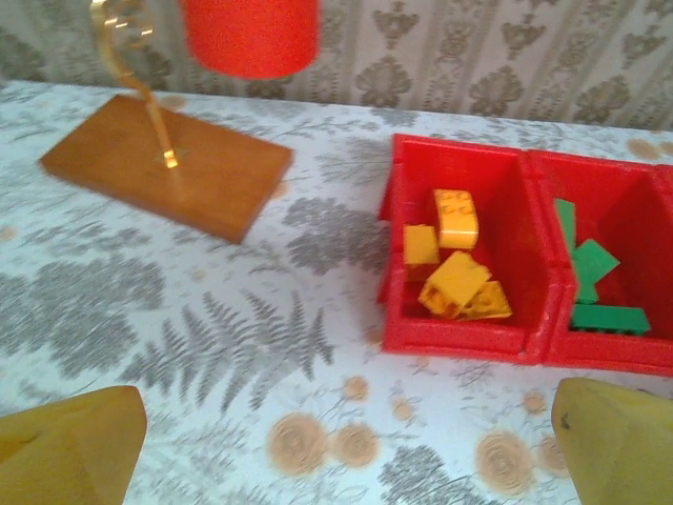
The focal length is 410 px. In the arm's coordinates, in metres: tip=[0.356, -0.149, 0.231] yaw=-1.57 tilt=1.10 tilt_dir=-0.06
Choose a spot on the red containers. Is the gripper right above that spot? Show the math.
Red containers: at (463, 339)
Going straight down, the gripper lands at: (307, 502)
Offset right in the image ~ 0.107 m
Offset up in the image ~ 0.100 m
Image right, in the arm's axes = (cos(yaw), sin(yaw)) = (cos(-1.57), sin(-1.57)) = (0.001, -1.000)
Image up, in the arm's axes = (-sin(yaw), cos(yaw)) = (1.000, 0.001)
Move = offset right * image right + offset up * image up = 0.107 * (0.001, -1.000) + 0.100 * (1.000, 0.001) = (0.100, -0.107) m
Target = tip + move = (0.356, -0.149) + (0.100, -0.107) = (0.456, -0.256) m
Length of the move = sqrt(0.100**2 + (-0.107)**2) = 0.146 m
Lined up (within 0.02 m)? 0.146 >= 0.02, so no
